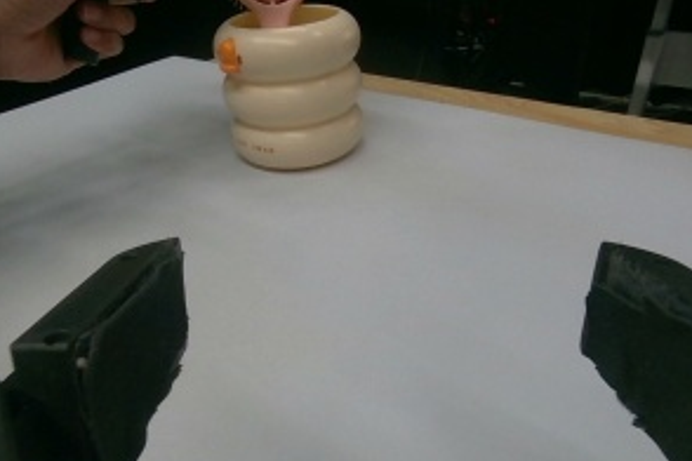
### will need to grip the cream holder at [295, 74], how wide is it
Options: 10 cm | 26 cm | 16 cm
10 cm

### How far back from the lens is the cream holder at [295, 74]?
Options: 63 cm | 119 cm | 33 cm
33 cm

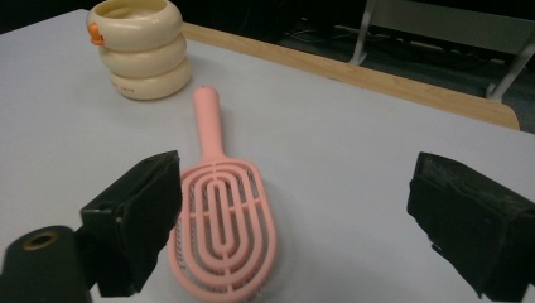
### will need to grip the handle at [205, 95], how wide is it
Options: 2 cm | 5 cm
2 cm

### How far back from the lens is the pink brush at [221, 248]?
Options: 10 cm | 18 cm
18 cm

